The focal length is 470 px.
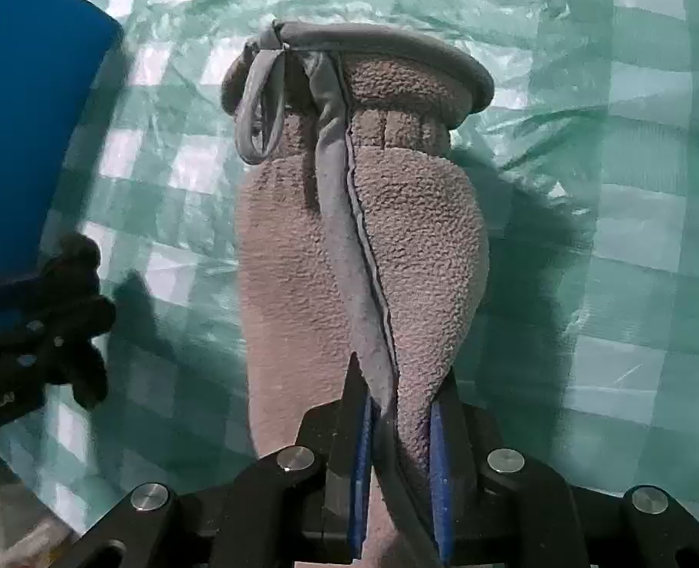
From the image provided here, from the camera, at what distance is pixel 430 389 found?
0.342 feet

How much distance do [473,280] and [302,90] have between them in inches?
2.45

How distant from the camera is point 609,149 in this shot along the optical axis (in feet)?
0.516

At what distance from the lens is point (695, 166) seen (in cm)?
14.3

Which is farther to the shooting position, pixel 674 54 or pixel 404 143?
pixel 674 54

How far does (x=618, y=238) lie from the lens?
6.10 inches

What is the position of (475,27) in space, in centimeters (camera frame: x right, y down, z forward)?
(5.4, -11.2, 18.1)

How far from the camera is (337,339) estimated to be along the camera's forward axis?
0.117 metres

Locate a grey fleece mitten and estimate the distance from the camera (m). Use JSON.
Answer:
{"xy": [357, 262], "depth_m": 0.108}

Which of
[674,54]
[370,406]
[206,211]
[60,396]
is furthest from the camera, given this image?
[60,396]

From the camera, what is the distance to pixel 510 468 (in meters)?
0.073

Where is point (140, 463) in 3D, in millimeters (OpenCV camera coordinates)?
(-116, 99, 230)

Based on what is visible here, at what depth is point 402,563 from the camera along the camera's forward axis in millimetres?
111

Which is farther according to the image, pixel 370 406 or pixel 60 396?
pixel 60 396

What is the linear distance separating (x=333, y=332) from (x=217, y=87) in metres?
0.176

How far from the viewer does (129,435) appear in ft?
0.770

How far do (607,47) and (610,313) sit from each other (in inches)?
4.37

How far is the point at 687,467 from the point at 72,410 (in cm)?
32.5
